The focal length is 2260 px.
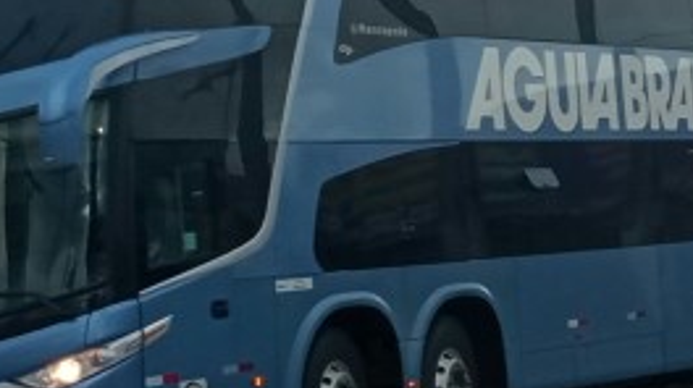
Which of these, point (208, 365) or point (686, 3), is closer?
point (208, 365)

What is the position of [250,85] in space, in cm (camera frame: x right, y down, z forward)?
(-63, -72, 1488)

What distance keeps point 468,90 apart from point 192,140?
3.20 meters

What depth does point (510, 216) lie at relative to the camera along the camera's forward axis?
1735cm

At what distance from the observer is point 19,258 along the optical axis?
13.6m

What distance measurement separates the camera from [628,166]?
1886 cm

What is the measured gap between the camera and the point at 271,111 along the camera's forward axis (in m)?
15.0

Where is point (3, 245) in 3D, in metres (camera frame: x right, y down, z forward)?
(-2.07, 0.31, 13.64)

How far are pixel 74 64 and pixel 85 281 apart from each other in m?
1.32

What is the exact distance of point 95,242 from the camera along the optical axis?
13600 millimetres

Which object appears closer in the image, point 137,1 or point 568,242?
point 137,1

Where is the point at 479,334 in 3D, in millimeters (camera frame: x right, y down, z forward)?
(1006, 1066, 17200)

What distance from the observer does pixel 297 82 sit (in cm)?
1526

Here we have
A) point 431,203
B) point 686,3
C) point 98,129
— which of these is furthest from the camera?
point 686,3

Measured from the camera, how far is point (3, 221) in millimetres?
13645

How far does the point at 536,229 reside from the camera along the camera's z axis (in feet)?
58.0

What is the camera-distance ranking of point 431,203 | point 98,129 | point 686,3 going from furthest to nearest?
point 686,3
point 431,203
point 98,129

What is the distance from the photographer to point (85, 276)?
13.6 metres

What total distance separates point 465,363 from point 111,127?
421 centimetres

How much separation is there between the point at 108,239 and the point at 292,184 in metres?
1.88

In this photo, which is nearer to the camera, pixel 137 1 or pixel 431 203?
pixel 137 1

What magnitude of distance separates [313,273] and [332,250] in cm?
29

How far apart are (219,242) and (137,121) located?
3.54ft
